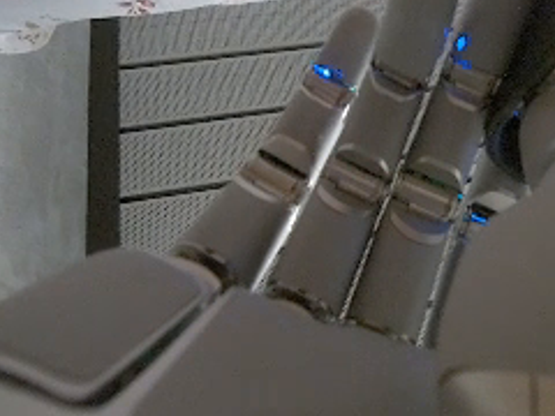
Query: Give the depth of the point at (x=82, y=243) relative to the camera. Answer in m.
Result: The camera is 1.438 metres from the point at (x=82, y=243).
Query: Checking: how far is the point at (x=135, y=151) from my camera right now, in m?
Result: The point at (x=135, y=151) sits about 1.547 metres away.
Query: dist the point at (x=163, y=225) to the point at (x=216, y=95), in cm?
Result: Estimated: 38.4 centimetres.
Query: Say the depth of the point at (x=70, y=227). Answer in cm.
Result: It's 139.4 centimetres away.
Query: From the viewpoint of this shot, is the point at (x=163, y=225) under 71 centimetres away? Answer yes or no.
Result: No
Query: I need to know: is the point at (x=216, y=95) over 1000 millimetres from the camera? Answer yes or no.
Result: Yes
